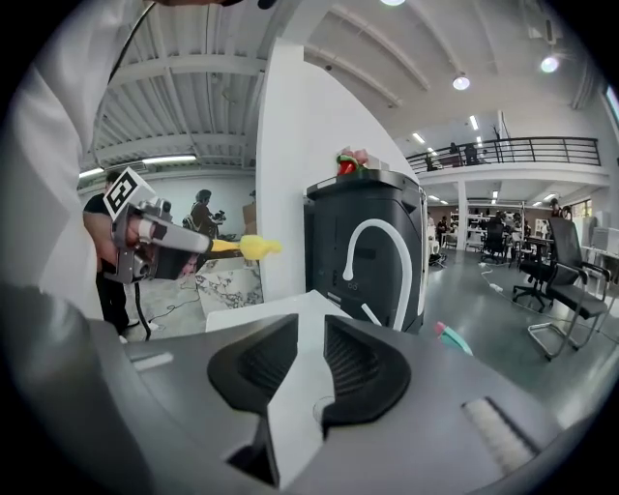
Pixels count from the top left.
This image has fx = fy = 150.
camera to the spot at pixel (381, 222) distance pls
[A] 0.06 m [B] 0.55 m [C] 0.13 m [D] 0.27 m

D

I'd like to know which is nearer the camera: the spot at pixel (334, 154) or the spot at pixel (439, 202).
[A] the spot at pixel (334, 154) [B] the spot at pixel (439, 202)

A

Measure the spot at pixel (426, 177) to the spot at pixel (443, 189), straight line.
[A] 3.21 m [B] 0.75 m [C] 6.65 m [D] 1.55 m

B

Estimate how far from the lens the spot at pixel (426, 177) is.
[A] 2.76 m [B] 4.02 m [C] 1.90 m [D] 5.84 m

B

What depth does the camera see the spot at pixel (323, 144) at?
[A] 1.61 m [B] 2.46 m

A

